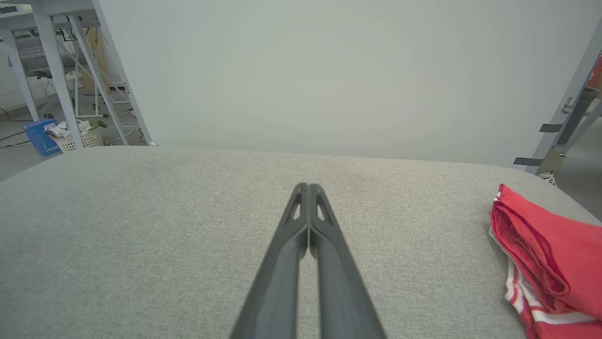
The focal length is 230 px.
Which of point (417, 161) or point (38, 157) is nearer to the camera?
point (417, 161)

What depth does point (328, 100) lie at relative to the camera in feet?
2.000

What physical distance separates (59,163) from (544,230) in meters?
0.819

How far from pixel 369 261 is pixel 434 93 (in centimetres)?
47.7

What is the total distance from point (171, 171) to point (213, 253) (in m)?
0.226

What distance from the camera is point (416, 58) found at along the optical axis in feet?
1.682

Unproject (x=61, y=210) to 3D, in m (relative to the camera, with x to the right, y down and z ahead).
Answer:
(-0.357, 0.062, 0.332)

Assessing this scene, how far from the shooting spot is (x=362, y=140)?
0.647 metres

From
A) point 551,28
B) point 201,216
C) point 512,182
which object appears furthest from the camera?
point 551,28

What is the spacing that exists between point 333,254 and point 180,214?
0.299 metres

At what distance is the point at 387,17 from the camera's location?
48.6 cm

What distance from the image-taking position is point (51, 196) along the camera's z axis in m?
0.366

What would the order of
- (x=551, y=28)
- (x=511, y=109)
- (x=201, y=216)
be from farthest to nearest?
(x=511, y=109)
(x=551, y=28)
(x=201, y=216)

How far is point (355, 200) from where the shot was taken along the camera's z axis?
12.88 inches

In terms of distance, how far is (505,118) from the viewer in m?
0.533

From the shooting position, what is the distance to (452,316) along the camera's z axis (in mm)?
194

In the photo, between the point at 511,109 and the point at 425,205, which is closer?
the point at 425,205

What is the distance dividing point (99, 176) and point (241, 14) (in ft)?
1.538

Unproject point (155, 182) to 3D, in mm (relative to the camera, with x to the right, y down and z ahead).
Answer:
(-240, 23, 384)

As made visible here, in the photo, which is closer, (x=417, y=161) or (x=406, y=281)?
(x=406, y=281)

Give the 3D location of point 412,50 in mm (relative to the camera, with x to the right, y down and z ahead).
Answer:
(252, -264, 507)

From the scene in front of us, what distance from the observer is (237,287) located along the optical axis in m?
0.223

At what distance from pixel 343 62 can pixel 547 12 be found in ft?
1.329
